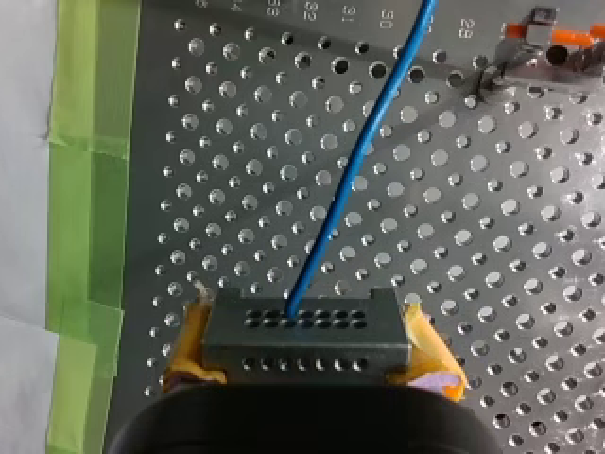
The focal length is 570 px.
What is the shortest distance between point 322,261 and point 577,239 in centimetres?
13.5

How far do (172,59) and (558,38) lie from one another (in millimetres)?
229

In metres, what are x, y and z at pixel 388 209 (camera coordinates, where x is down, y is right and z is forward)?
(-0.010, 0.047, 0.313)

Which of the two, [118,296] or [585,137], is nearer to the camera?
[585,137]

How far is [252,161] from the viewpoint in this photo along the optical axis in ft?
1.055

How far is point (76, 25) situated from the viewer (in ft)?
1.067

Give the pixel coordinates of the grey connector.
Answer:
(307,328)

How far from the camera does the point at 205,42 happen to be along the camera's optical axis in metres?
0.314

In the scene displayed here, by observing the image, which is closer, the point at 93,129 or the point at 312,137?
the point at 312,137

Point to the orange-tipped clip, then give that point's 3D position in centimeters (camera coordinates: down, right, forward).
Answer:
(587, 40), at (-4.4, 6.8, 13.8)

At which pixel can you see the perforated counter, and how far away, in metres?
[500,284], 0.310 metres

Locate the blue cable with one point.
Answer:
(358, 161)

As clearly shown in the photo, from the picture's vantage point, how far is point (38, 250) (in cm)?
35.4

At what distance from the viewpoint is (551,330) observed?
310 millimetres

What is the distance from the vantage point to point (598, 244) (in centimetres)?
29.8

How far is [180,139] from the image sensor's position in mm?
326

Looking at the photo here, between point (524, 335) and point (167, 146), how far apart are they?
226 mm

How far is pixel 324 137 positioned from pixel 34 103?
0.173m

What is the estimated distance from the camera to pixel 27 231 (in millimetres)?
354

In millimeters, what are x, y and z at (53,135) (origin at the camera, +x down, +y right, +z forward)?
(-54, -147, 339)

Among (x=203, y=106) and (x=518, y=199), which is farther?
(x=203, y=106)
